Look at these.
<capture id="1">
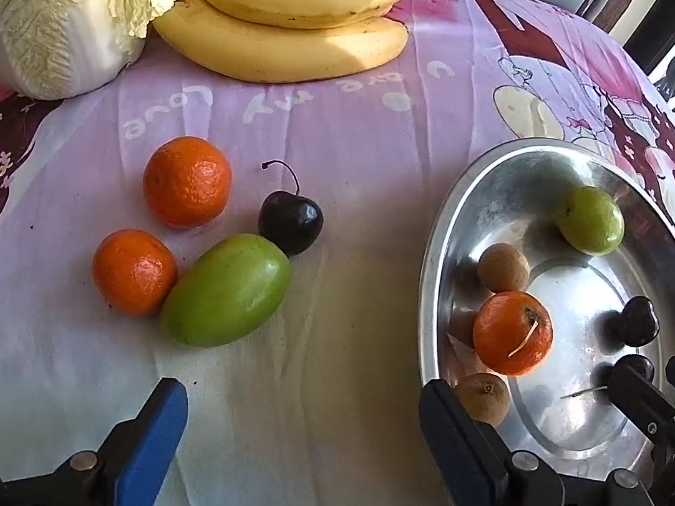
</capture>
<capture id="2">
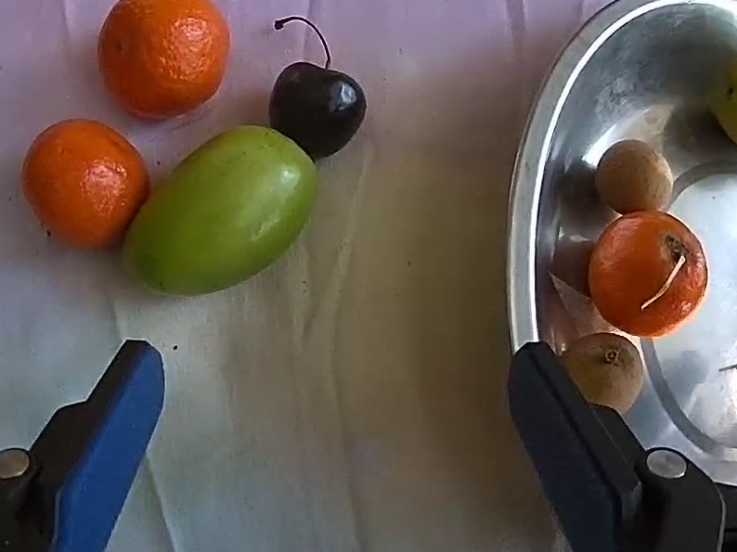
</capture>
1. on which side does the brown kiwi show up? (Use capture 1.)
right
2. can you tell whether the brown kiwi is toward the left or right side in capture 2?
right
